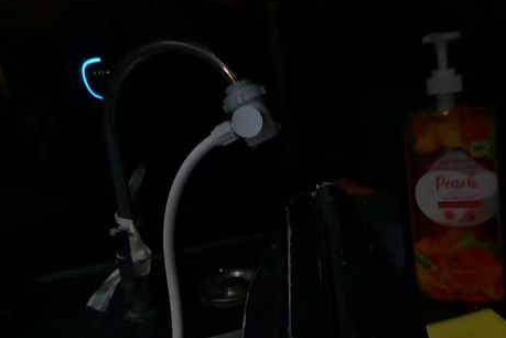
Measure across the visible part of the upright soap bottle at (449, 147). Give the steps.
Real size ~ 27.0 cm
Opposite edges: (442, 33), (460, 300)
Size in the image = sqrt((460 - 442)**2 + (300 - 33)**2) = 268 px
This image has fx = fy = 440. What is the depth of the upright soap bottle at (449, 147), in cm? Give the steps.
Depth = focal length * real size / size in the image = 440 * 27.0 / 268 = 44.3 cm
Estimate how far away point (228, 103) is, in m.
0.421
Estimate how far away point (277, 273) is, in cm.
7.6
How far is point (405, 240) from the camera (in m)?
0.540
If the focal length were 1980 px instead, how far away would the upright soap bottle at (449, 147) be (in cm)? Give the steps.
Depth = focal length * real size / size in the image = 1980 * 27.0 / 268 = 199.5 cm
